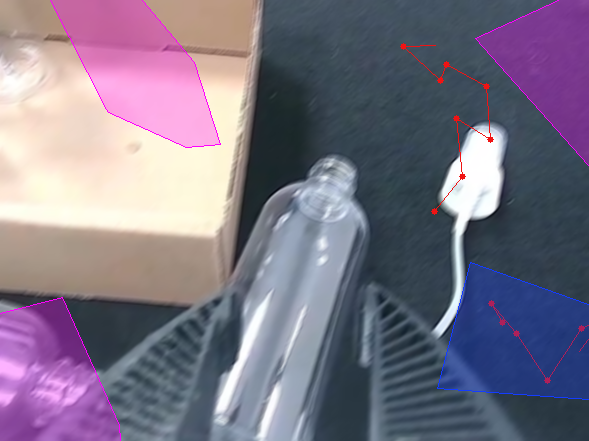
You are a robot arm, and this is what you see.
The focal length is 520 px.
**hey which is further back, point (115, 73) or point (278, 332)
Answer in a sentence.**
That's point (115, 73).

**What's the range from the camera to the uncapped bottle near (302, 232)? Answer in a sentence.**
I'd estimate 179 millimeters.

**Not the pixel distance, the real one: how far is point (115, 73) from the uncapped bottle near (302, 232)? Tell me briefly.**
~148 millimeters

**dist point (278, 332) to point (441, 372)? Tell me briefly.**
Best guess: 65 millimeters.

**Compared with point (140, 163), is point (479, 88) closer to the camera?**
no

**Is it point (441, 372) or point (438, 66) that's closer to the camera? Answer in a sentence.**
The nearer one is point (441, 372).

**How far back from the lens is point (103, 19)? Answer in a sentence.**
I'd say 258 millimeters.

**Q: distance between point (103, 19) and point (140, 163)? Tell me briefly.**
About 83 millimeters, straight-line.

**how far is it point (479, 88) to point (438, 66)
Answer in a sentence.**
They're about 24 millimeters apart.

